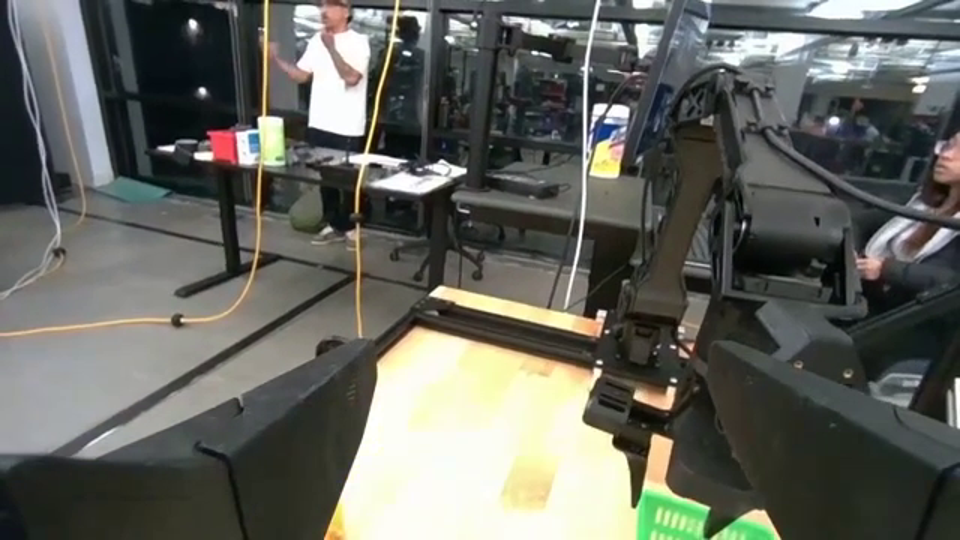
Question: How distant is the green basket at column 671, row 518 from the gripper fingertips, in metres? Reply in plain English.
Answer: About 0.401 m straight-line.

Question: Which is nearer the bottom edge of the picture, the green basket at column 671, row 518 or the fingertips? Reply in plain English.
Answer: The green basket at column 671, row 518 is nearer the bottom of the picture than the fingertips.

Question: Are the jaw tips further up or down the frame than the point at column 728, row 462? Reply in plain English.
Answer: In the frame, the jaw tips appear further up.

